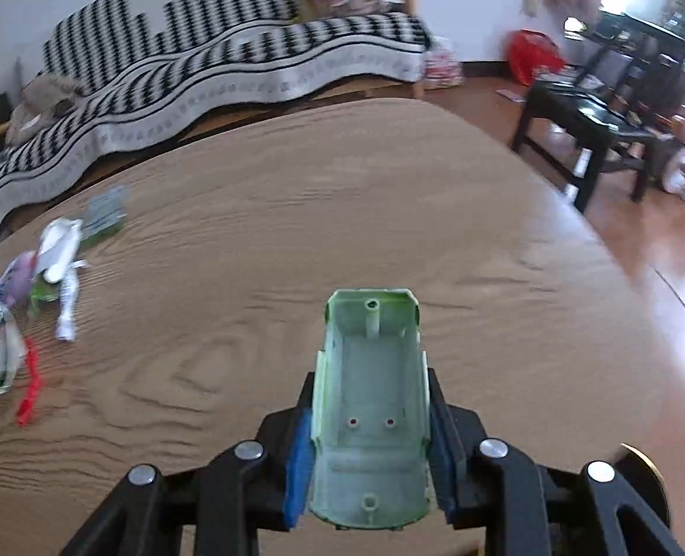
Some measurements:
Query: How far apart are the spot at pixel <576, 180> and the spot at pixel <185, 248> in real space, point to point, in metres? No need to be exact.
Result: Around 1.05 meters.
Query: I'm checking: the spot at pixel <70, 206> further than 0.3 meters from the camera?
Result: Yes.
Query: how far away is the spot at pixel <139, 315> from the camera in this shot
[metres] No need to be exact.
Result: Looks like 0.26 meters.
